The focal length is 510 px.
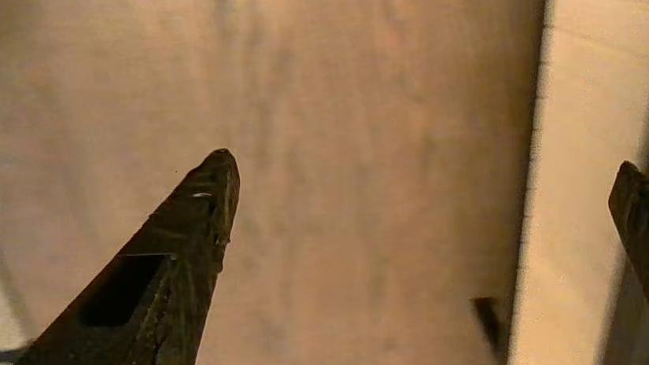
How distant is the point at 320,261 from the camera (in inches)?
19.03

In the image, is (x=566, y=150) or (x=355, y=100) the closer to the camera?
(x=566, y=150)

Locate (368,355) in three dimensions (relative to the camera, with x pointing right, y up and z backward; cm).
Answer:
(4.7, -18.3, -52.9)

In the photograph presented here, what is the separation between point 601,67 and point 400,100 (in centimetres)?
21.0

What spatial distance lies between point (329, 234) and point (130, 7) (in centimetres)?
24.2

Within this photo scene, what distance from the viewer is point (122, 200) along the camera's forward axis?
0.457m

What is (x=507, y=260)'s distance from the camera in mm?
491

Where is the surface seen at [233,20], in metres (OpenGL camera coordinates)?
(-0.068, 0.123, -0.400)

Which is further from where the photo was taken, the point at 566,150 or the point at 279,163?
the point at 279,163

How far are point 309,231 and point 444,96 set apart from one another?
0.171 metres

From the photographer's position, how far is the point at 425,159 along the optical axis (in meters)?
0.447

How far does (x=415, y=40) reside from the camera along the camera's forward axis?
0.407 metres

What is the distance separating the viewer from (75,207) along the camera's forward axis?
0.457 m

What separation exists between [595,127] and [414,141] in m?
0.212

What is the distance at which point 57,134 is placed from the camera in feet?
1.418

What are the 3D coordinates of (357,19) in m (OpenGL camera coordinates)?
(0.026, 0.126, -0.400)

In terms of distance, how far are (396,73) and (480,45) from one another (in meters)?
0.072

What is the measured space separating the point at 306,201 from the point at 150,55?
0.560 feet

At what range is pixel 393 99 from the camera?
16.74 inches

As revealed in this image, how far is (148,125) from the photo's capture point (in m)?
0.432
